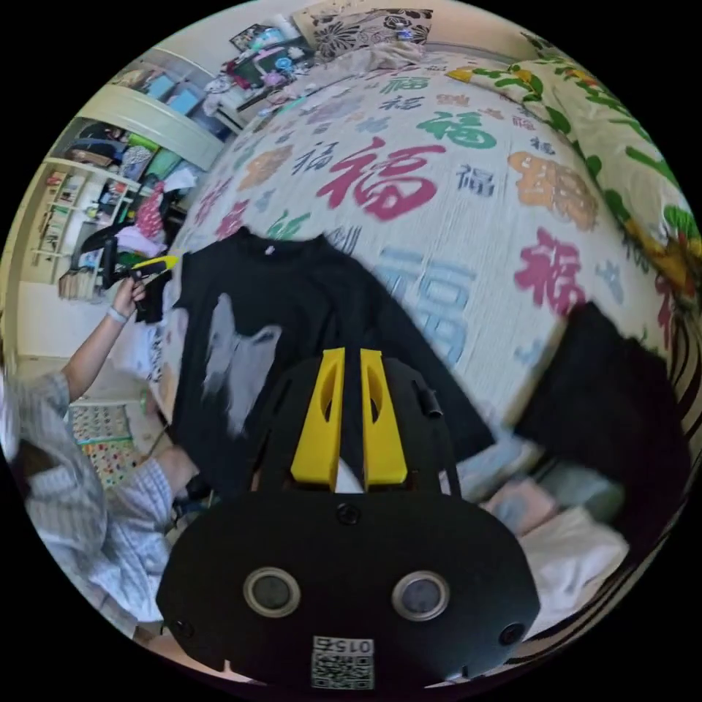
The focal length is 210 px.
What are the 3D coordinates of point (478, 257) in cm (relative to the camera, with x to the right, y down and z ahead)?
(15.8, -12.0, 20.5)

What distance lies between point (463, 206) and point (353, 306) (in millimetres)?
209

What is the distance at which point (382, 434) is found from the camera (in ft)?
0.23

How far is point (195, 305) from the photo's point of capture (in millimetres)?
419

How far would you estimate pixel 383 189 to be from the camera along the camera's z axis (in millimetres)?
250

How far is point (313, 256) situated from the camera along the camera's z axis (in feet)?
0.92

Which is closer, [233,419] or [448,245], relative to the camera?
[448,245]

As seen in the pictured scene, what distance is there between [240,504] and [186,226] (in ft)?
3.25

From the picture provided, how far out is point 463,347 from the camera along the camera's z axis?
0.21 meters

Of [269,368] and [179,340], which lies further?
[179,340]

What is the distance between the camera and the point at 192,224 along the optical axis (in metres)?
0.53

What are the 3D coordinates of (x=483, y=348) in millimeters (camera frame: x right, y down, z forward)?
(153, -8, 205)

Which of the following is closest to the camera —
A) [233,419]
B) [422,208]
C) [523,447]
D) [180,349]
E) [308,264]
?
[523,447]

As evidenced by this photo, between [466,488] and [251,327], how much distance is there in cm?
40.9

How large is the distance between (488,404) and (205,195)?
3.413 ft

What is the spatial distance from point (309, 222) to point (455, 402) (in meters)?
0.34

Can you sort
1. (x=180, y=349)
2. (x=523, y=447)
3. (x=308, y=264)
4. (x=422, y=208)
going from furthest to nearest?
(x=180, y=349), (x=308, y=264), (x=422, y=208), (x=523, y=447)

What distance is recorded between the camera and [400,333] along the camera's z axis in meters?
0.24

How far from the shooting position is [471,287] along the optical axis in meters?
0.21

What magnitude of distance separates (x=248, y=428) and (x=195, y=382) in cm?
22.0

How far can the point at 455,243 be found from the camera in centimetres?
21.5

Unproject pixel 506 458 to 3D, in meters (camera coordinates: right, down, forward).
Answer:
(0.192, 0.125, 0.188)

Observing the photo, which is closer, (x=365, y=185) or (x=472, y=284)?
(x=472, y=284)
